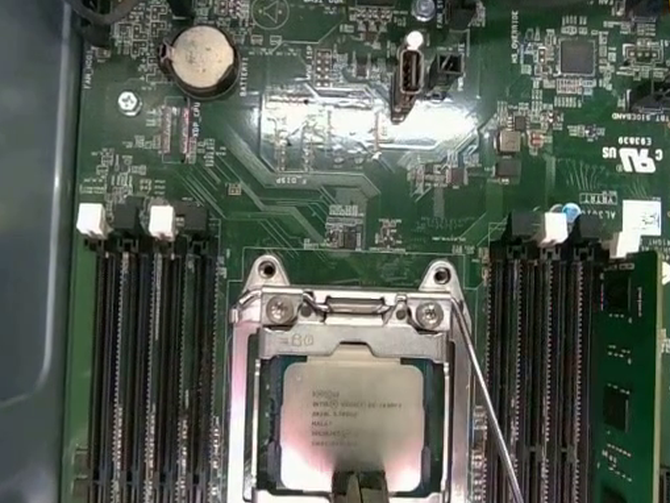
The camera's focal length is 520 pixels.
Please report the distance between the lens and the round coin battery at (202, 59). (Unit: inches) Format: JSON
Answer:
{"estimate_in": 6.6}
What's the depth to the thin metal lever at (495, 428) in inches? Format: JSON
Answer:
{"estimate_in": 6.5}
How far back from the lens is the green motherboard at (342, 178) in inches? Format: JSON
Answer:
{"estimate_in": 6.7}
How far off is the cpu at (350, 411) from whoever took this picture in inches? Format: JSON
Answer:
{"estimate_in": 6.2}
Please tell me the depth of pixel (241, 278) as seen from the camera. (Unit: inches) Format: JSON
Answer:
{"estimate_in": 6.6}
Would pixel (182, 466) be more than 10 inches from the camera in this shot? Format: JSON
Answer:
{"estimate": false}
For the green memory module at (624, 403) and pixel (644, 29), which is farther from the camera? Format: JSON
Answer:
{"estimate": "pixel (644, 29)"}
